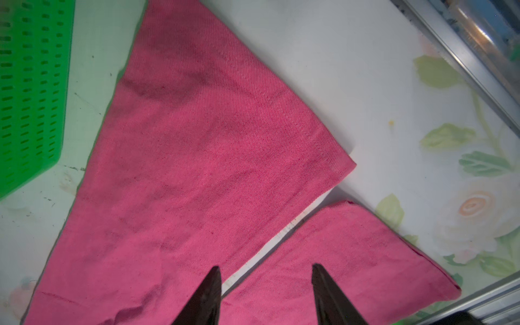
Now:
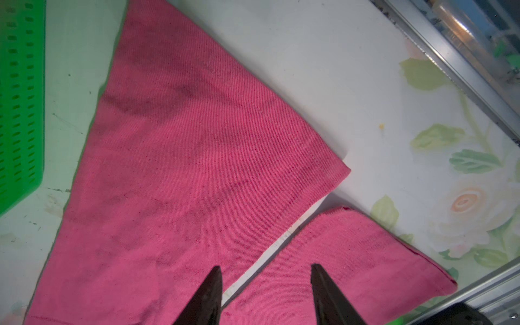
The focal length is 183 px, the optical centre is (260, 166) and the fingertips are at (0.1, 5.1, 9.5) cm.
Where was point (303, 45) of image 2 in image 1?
[317, 38]
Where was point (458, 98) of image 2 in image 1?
[470, 99]
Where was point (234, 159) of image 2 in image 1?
[242, 147]
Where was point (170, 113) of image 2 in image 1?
[183, 99]
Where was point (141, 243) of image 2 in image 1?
[147, 226]
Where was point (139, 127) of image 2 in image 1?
[153, 112]
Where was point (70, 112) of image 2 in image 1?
[90, 93]
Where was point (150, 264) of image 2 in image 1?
[155, 248]
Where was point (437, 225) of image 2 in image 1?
[443, 228]
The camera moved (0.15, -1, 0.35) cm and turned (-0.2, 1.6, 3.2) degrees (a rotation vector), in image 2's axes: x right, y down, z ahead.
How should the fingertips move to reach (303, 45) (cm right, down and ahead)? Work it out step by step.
In image 1: (317, 38)
Lens distortion: small
With the camera's turn undone = (317, 38) rotated by (0.2, -1.6, -3.2) degrees = (304, 35)
Parallax in y = 35 − 45 = -10 px
Pixels from centre = 35 − 166 = -131 px
Depth = (focal length × move down − pixels from centre × move ahead) ÷ parallax = (183 × (-1) − (-131) × 0.35) ÷ (-10) = (-183 − (-45.85)) ÷ (-10) = -137.15 ÷ (-10) = 13.7 cm
Right of the camera ≈ 3.2 cm
Down from the camera ≈ -8.4 cm
Offset = (right, down, depth) − fingertips = (3.2, -8.4, 13.7) − (0.1, 5.1, 9.5) = (3.1, -13.5, 4.2) cm
If I closed now, would that point be between the fingertips? no
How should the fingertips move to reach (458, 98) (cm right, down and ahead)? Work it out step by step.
In image 1: (470, 99)
Lens distortion: small
With the camera's turn undone = (470, 99) rotated by (0.2, -1.6, -3.2) degrees = (455, 89)
Parallax in y = 89 − 98 = -9 px, too small to triangulate
Depth by eye ≈ 15.1 cm
Right of the camera ≈ 16.4 cm
Down from the camera ≈ -5.2 cm
Offset = (right, down, depth) − fingertips = (16.4, -5.2, 15.1) − (0.1, 5.1, 9.5) = (16.3, -10.3, 5.6) cm
If I closed now, would that point be between the fingertips? no
